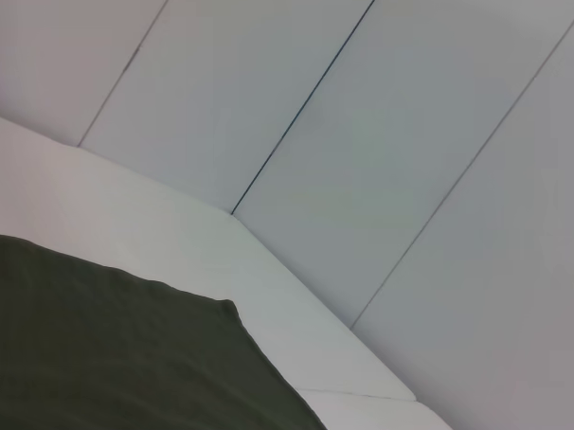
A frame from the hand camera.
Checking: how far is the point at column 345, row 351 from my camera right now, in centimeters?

88.9

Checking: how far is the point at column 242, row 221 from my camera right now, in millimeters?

1273

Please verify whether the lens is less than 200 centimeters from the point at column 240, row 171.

yes

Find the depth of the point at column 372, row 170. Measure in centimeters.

112.0

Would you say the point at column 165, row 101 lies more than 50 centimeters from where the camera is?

yes

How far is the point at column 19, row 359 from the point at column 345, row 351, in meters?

0.575

